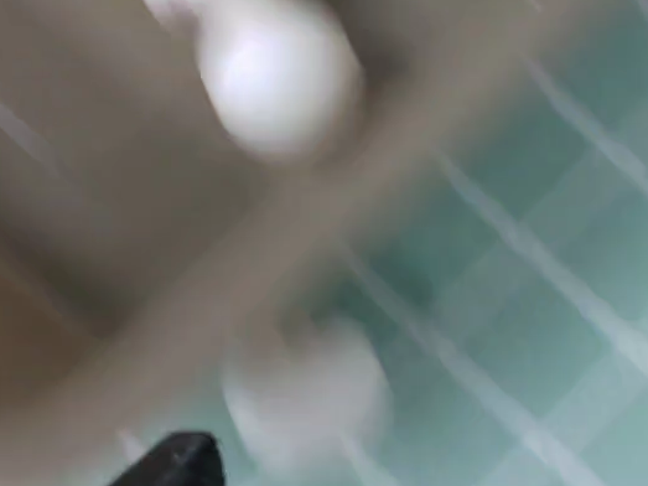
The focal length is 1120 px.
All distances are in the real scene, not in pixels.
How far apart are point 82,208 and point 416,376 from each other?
10.0 cm

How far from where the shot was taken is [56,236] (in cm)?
31.1

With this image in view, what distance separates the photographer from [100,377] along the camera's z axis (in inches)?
9.56

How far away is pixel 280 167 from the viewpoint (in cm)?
30.8

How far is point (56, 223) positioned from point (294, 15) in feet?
0.279

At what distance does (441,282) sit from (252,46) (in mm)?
84

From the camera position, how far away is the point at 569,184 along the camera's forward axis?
0.314 m

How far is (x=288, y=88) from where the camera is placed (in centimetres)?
28.0

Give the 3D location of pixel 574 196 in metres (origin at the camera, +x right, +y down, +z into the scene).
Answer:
(0.071, -0.013, 0.314)

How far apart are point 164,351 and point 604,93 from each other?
0.151 meters

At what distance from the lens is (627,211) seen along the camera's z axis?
312mm

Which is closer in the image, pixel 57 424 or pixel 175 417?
pixel 57 424

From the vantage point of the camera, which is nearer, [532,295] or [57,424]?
[57,424]

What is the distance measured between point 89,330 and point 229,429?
0.045 metres

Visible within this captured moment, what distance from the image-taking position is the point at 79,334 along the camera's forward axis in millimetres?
307

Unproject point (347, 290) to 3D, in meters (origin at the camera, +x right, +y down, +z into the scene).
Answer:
(0.007, 0.013, 0.313)

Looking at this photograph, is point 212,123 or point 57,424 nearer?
point 57,424

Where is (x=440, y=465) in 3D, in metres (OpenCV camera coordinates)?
(0.032, 0.061, 0.306)

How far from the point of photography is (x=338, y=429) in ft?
1.009

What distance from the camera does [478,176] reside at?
31.6cm

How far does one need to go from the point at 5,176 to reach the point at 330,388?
0.336 ft
